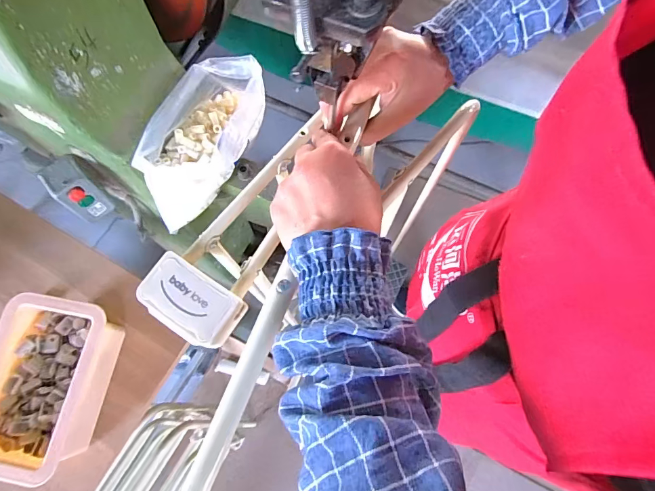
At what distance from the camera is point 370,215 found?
276mm

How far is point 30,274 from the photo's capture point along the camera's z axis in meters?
0.586

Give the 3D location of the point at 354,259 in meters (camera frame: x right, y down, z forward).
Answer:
(0.018, 0.010, 0.258)

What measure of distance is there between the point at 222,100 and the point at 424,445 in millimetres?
526

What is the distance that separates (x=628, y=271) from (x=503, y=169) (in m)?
1.189

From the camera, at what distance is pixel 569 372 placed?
180 millimetres

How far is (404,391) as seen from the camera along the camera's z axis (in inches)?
8.90

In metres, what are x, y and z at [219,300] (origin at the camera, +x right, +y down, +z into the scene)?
(-0.093, 0.047, 0.330)

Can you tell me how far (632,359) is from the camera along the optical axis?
0.150 meters

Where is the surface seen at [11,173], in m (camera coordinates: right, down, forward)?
(-1.170, -0.265, 1.393)

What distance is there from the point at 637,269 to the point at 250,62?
50.4cm

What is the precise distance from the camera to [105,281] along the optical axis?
59.3 centimetres

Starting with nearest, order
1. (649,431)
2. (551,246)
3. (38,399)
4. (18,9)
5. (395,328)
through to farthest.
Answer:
1. (649,431)
2. (551,246)
3. (395,328)
4. (18,9)
5. (38,399)

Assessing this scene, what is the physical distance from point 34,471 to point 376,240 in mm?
483

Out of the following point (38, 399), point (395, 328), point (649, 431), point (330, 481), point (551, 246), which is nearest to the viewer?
point (649, 431)

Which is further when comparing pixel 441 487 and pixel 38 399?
pixel 38 399

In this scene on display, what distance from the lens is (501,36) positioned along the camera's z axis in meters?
0.335

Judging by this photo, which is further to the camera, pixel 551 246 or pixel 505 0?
pixel 505 0

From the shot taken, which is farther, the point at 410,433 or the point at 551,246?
the point at 410,433

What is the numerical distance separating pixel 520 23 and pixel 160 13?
0.531 metres

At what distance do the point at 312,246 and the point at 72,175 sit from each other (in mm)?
398

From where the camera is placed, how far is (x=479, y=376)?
35.1 centimetres

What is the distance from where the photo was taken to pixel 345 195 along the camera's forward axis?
27.7 cm
